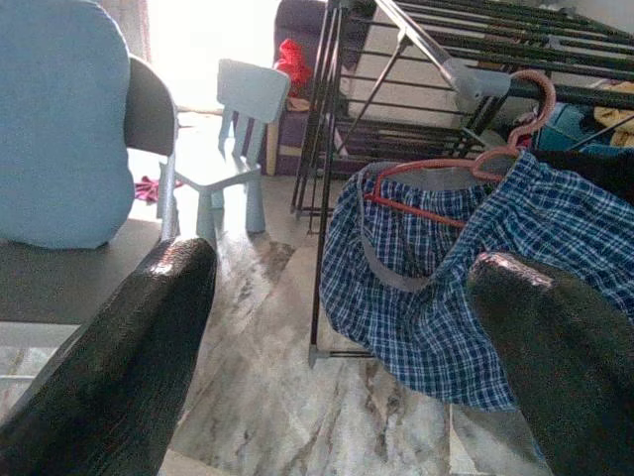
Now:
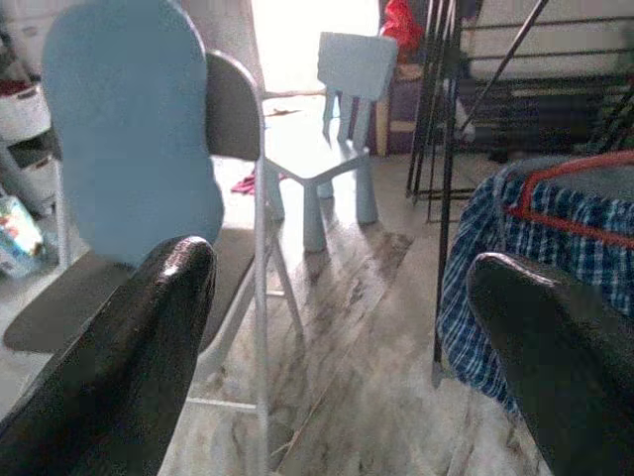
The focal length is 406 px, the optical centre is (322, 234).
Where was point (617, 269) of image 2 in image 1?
[428, 235]
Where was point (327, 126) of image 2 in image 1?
[222, 143]
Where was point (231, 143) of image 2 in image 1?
[147, 138]
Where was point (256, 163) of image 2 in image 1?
[168, 157]
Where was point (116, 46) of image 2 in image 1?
[40, 37]
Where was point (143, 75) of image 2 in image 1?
[67, 68]
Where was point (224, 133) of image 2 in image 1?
[141, 128]
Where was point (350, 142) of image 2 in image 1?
[243, 158]
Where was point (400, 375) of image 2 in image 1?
[282, 358]
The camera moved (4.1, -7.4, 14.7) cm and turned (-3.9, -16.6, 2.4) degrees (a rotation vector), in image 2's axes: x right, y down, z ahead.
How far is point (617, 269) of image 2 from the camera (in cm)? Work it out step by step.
Match in image 1: (428, 235)
Lens distortion: small
With the camera's turn undone = (428, 235) rotated by (3.9, 16.6, -2.4) degrees = (568, 198)
Disparity in y = 198 - 269 = -71 px
Pixels from centre = 198 - 234 = -36 px
Depth = (focal length · move down - pixels from centre · move ahead) / disparity = (406 · (-7.4) - (-36) · 14.7) / (-71) = (-3004.4 - (-529.2)) / (-71) = -2475.2 / (-71) = 34.9 cm
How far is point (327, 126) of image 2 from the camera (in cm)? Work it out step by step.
Match in image 1: (222, 143)
Lens distortion: small
With the camera's turn undone = (222, 143) rotated by (3.9, 16.6, -2.4) degrees = (337, 118)
Disparity in x = 337 - 327 = 10 px
Pixels from centre = 337 - 322 = 15 px
Depth = (focal length · move right - pixels from centre · move ahead) / disparity = (406 · 4.1 - 15 · 14.7) / 10 = (1664.6 - 220.5) / 10 = 1444.1 / 10 = 144.4 cm
